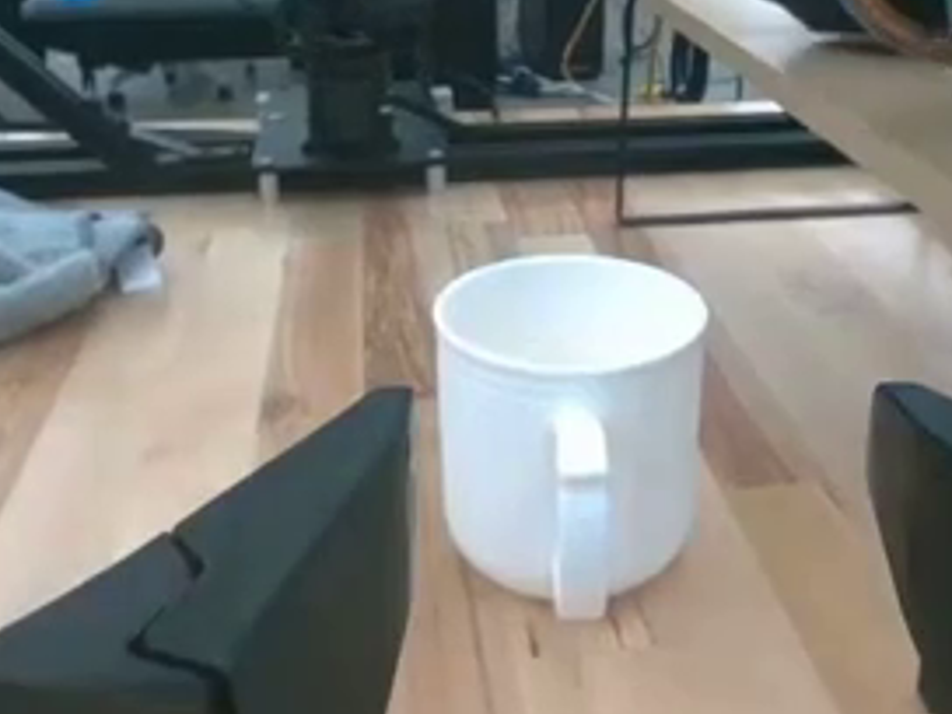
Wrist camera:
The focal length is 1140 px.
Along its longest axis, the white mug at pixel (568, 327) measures 0.122 m.
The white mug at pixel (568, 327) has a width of 0.080 m.
